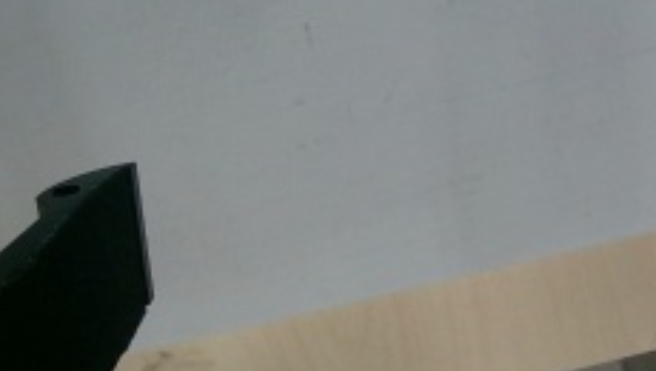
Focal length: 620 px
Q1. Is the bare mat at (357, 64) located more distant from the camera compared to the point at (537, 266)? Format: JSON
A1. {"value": false}

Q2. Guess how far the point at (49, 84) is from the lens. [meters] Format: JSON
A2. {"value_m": 0.368}

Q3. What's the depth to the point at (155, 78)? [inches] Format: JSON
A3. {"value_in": 14.5}

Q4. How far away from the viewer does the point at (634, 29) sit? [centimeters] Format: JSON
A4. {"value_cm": 36.5}

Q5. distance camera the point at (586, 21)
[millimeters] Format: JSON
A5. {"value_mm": 362}

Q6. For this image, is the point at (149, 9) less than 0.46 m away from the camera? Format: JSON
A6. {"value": true}

